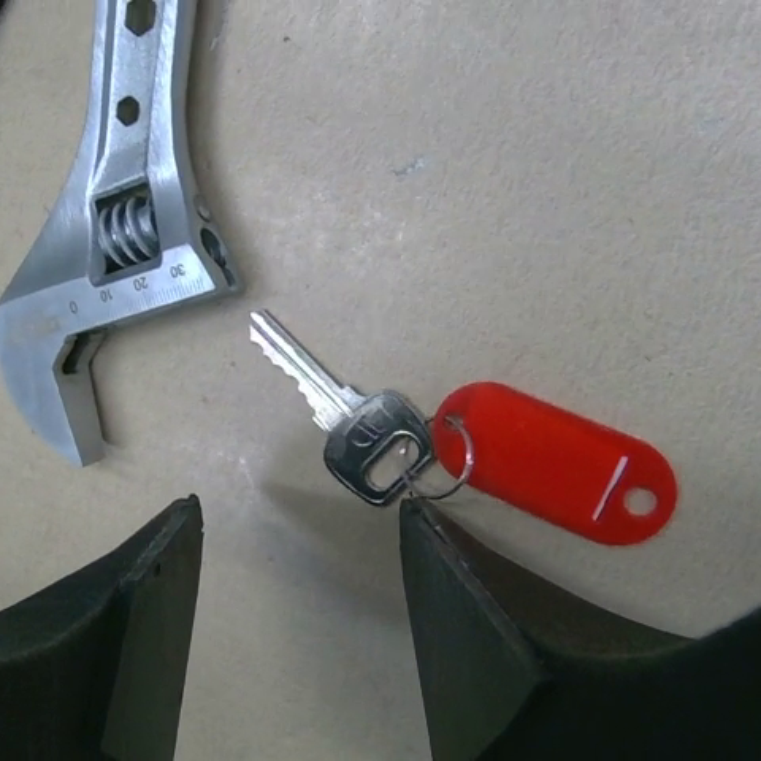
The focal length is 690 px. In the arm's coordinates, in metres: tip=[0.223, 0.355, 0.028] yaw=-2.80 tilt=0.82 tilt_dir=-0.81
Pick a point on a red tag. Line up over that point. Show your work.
Red tag: at (554, 463)
Spot straight below the gripper: (324, 498)
Error right in the image ≈ 0.050 m
Error up in the image ≈ 0.012 m
Image right, in the arm's axes = (cos(yaw), sin(yaw)) = (cos(-2.80), sin(-2.80)) = (-0.942, -0.335)
Image up, in the arm's axes = (-sin(yaw), cos(yaw)) = (0.335, -0.942)
Move = error right × image right + error up × image up = 0.050 × (-0.942, -0.335) + 0.012 × (0.335, -0.942) = (-0.043, -0.028) m
Target = tip + move = (0.223, 0.355) + (-0.043, -0.028) = (0.180, 0.327) m
Length of the move = √((-0.043)² + (-0.028)²) = 0.051 m
Lined up already (within 0.02 m)? 0.051 ≥ 0.02, so no
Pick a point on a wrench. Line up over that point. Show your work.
Wrench: at (102, 270)
Spot straight below the gripper: (324, 498)
Error right in the image ≈ -0.049 m
Error up in the image ≈ 0.053 m
Image right, in the arm's axes = (cos(yaw), sin(yaw)) = (cos(-2.80), sin(-2.80)) = (-0.942, -0.335)
Image up, in the arm's axes = (-sin(yaw), cos(yaw)) = (0.335, -0.942)
Move = error right × image right + error up × image up = -0.049 × (-0.942, -0.335) + 0.053 × (0.335, -0.942) = (0.064, -0.034) m
Target = tip + move = (0.223, 0.355) + (0.064, -0.034) = (0.287, 0.321) m
Length of the move = √(0.064² + (-0.034)²) = 0.072 m
Lined up already (within 0.02 m)? 0.072 ≥ 0.02, so no
